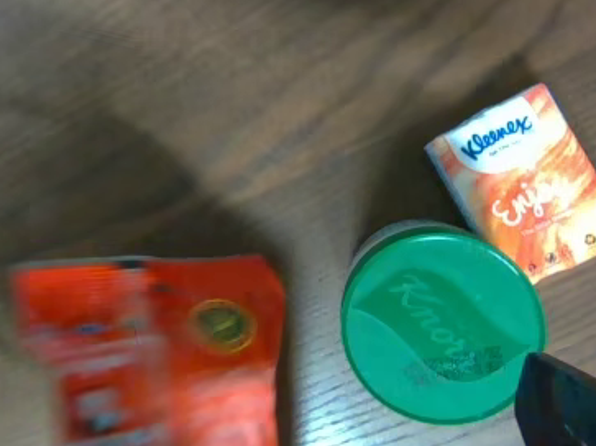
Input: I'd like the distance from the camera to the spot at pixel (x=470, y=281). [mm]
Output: 182
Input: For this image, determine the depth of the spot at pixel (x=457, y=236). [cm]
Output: 18.2
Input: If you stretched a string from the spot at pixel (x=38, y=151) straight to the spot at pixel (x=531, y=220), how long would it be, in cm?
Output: 25.4
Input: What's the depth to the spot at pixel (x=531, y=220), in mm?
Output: 227
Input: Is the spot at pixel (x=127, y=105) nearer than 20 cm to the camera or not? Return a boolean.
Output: false
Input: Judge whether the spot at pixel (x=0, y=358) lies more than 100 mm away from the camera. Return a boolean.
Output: true
